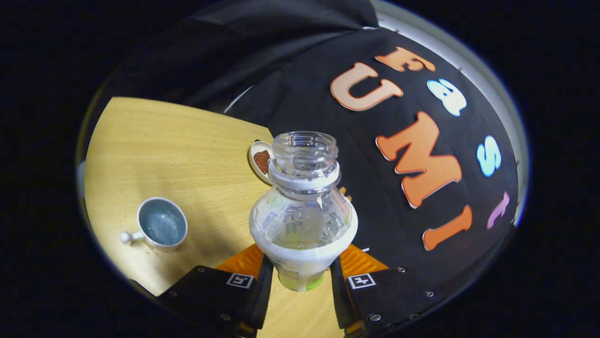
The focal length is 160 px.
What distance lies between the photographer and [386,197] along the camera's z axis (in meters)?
0.520

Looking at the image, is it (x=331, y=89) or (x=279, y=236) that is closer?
(x=279, y=236)

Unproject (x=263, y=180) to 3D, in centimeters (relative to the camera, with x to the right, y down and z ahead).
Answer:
(-12.2, 4.5, 51.5)

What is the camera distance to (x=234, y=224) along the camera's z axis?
1.028ft

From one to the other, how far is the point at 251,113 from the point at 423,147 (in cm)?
94.1

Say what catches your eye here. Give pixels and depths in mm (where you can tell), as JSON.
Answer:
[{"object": "white coaster", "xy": [260, 161], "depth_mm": 526}, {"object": "black cloth wall", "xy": [399, 197], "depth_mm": 496}, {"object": "clear plastic bottle", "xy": [302, 211]}, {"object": "wooden table", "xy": [186, 154], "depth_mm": 306}, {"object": "pale blue cup", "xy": [162, 227]}]

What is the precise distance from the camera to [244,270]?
0.252ft

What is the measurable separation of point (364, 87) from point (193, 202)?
79.2cm

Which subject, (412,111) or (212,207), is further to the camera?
(412,111)

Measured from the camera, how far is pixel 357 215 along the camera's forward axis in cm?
56.7

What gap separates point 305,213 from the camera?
0.075 m

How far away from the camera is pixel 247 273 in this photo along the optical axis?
0.243ft

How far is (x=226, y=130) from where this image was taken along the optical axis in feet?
1.673

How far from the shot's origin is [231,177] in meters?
0.402

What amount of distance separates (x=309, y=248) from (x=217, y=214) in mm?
299

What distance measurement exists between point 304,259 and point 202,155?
15.63 inches

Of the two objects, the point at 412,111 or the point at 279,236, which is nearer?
the point at 279,236

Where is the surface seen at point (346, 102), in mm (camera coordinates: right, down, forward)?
(207, -346, 622)
